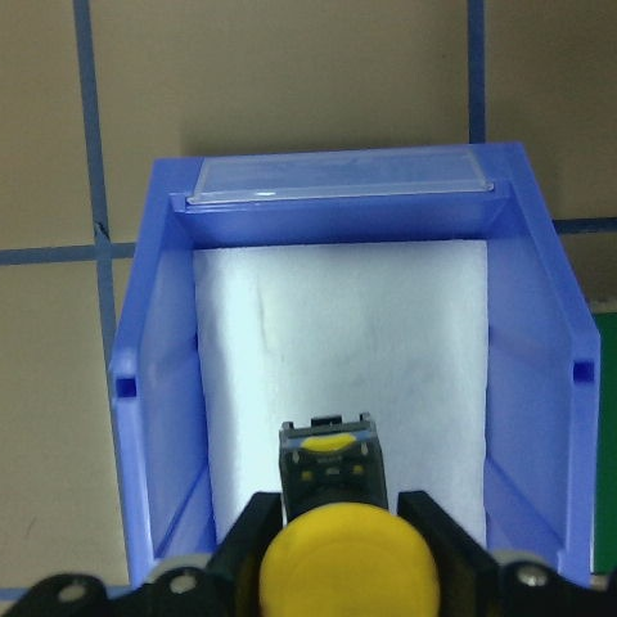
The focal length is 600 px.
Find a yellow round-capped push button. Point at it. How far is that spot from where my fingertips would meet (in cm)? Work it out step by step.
Where the fingertips would meet: at (337, 524), depth ≈ 16.0 cm
Yellow round-capped push button: at (343, 559), depth ≈ 12.6 cm
Forward = object depth - fingertip depth = 12.6 - 16.0 = -3.4 cm
Right of the fingertips ≈ -0.1 cm
Down from the fingertips ≈ -0.5 cm
Total distance = √(forward² + right² + down²) = √((-3.4)² + (-0.1)² + (-0.5)²) = 3.4 cm
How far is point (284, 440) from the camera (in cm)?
16.8
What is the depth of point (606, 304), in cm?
30.5
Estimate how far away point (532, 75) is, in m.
0.36
